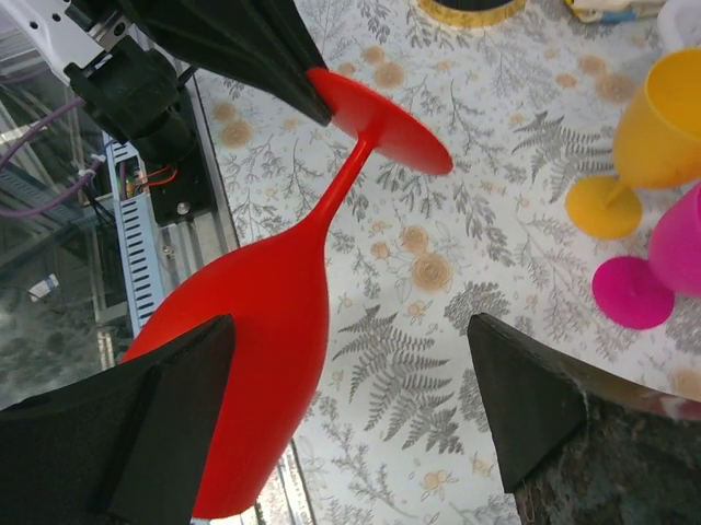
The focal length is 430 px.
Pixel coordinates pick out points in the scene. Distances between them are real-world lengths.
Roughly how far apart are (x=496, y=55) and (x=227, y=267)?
0.493 metres

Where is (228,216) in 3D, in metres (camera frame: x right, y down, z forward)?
(-0.143, -0.058, 0.486)

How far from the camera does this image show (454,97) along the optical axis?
1.670 feet

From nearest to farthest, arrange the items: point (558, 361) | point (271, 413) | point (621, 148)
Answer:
point (558, 361) < point (271, 413) < point (621, 148)

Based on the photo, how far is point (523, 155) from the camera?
0.474 m

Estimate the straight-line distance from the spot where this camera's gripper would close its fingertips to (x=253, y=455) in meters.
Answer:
0.066

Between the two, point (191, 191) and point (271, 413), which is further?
point (191, 191)

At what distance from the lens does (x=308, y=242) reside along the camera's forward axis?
180 millimetres

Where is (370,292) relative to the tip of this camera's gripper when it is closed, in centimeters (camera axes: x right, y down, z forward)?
(1.7, 0.7, 28.9)

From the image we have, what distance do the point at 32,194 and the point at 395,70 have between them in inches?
20.24

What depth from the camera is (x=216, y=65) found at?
0.181 meters

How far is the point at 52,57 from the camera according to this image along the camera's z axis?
1.168 feet

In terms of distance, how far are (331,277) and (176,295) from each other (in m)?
0.276

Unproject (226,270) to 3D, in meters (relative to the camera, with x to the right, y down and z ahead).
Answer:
(-0.051, 0.001, 0.171)

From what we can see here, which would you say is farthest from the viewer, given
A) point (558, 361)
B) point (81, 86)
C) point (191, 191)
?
point (191, 191)

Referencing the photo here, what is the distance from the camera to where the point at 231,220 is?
484 millimetres

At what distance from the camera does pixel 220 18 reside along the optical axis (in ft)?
0.460

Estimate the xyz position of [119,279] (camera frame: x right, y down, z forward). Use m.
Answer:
(-0.266, 0.014, 0.484)

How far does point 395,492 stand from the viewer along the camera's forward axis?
37.4cm

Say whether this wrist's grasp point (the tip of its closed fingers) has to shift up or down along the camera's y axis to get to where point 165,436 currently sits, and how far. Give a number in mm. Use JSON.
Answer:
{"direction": "down", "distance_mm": 19}

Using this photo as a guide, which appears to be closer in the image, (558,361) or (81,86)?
(558,361)

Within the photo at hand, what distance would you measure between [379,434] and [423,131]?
0.308m

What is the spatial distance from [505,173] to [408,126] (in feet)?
1.127

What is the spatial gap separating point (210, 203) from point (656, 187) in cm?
42.8

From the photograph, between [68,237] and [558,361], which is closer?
[558,361]

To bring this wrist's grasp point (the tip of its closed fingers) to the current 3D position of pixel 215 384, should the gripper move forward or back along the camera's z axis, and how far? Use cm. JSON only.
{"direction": "back", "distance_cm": 2.3}

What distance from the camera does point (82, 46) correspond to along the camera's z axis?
0.363 meters
